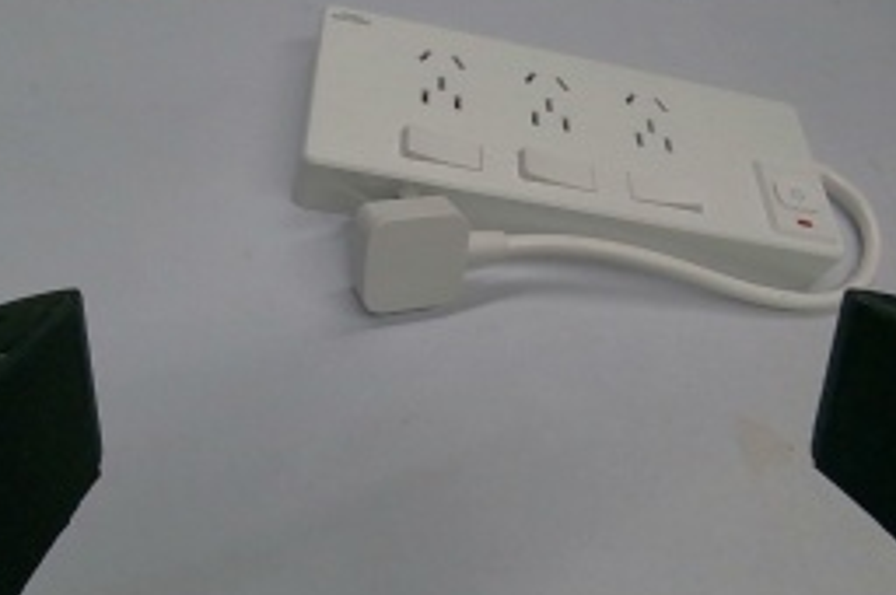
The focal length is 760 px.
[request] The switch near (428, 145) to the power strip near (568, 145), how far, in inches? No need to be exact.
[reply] Measured in 3D, the distance from the switch near (428, 145) to the power strip near (568, 145) is 2 inches.
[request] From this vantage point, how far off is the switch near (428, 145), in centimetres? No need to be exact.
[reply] In camera coordinates, the switch near (428, 145) has a depth of 27 centimetres.
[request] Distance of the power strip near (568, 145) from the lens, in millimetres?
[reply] Along the camera's viewing axis, the power strip near (568, 145) is 289 millimetres out.
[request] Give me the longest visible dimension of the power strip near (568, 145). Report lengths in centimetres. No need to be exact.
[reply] Measured end to end, the power strip near (568, 145) is approximately 21 centimetres.
